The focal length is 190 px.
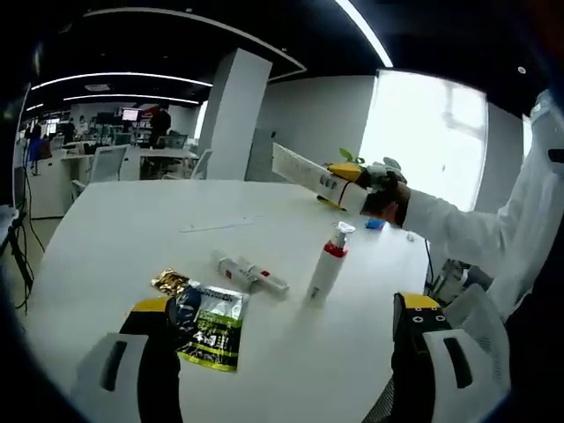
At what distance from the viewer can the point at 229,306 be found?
27.9 cm

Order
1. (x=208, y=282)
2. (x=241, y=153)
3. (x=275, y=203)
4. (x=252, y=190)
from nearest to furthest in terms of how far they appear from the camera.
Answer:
(x=208, y=282)
(x=275, y=203)
(x=252, y=190)
(x=241, y=153)

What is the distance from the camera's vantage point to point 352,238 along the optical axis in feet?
2.358

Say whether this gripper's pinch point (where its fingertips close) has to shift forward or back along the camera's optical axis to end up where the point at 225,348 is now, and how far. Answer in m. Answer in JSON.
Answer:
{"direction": "forward", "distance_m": 0.076}

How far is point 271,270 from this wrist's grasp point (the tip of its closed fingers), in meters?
0.305

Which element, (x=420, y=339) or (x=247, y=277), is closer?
(x=420, y=339)

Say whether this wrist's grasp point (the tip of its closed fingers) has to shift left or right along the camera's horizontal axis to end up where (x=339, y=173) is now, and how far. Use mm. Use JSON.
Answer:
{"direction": "right", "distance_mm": 92}

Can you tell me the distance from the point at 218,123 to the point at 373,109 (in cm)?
242.2

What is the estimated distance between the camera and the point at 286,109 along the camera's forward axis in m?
3.412

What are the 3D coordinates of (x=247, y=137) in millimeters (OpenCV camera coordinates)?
(-674, -1307, 3057)

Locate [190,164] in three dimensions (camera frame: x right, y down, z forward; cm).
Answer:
(-173.5, -86.1, 303.4)

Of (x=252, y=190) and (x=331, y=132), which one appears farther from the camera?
(x=331, y=132)

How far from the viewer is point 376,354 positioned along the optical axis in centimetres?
22.2

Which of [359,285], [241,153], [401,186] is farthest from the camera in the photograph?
[241,153]

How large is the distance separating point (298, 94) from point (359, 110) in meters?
1.428

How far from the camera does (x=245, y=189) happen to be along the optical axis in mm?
1055

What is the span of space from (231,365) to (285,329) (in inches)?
4.50

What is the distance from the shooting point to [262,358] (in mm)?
202

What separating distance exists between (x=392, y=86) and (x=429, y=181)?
1510 mm

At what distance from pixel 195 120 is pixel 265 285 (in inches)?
250.61

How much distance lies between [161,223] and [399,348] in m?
0.590

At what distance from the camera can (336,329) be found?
27.9 cm

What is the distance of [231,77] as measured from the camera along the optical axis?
2379 mm

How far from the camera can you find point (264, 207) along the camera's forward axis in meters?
0.823

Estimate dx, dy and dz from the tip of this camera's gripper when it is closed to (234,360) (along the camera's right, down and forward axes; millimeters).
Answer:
(-66, 153, 62)

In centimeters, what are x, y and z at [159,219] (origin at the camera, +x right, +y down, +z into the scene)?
(-39.3, 2.6, 48.4)

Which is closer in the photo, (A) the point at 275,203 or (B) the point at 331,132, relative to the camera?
(A) the point at 275,203
